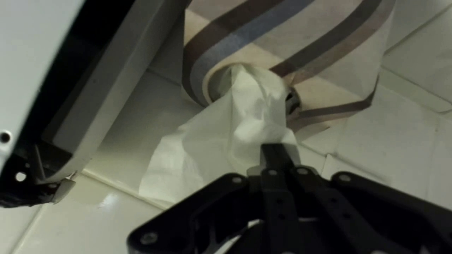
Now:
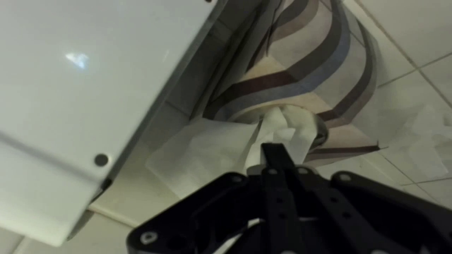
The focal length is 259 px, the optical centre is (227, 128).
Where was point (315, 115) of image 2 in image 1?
[268, 71]
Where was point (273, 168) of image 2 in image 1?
on the gripper
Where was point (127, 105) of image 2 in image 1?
[19, 87]
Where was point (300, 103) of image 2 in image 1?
[247, 59]
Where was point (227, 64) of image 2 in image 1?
hidden
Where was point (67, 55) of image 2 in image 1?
out of view
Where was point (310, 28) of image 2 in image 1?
out of view
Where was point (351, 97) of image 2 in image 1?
[327, 41]
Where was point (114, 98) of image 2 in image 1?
[8, 82]
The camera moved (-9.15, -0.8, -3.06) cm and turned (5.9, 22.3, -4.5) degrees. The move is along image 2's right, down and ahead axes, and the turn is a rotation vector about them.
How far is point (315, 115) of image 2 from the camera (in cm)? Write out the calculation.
In image 1: (268, 71)
Lens distortion: small
Without the rotation = (268, 71) rotated by (-5.9, -22.3, 4.5) degrees = (169, 98)
Disparity in x = 169 - 315 = -146 px
Pixels from centre = 169 - 227 = -58 px
Depth = (focal length · move right - pixels from centre · move ahead) / disparity = (259 · (-9.15) - (-58) · (-3.06)) / (-146) = (-2369.85 - 177.48) / (-146) = -2547.33 / (-146) = 17.4 cm
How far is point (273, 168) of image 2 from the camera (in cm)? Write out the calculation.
In image 1: it moves with the camera, so can't triangulate
Depth ≈ 13.2 cm
